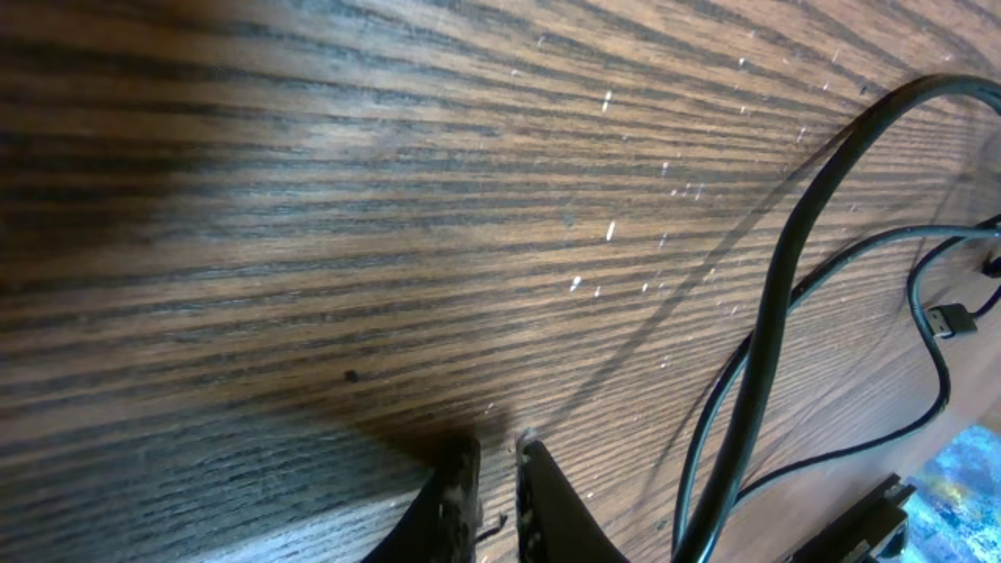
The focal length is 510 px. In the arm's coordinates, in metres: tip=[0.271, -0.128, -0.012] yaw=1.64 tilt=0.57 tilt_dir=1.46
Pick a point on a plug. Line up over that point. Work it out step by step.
Plug: pixel (950, 319)
Spot straight below the gripper: (487, 448)
Gap right in the image ≈ 0.249 m
Gap up in the image ≈ -0.059 m, after correcting for the viewing angle (in raw pixels, the point is above the landing spot)
Image right, in the arm's axes = (cos(yaw), sin(yaw)) = (cos(1.64), sin(1.64)) = (-0.069, 0.998)
Image up, in the arm's axes = (-sin(yaw), cos(yaw)) = (-0.998, -0.069)
Move = gap right * image right + gap up * image up = 0.249 * (-0.069, 0.998) + (-0.059) * (-0.998, -0.069) = (0.042, 0.253) m
New position = tip + move = (0.271, -0.128) + (0.042, 0.253) = (0.313, 0.125) m
Length of the move = sqrt(0.042^2 + 0.253^2) = 0.256 m
Lined up before moving (within 0.02 m)? 0.256 >= 0.02, so no
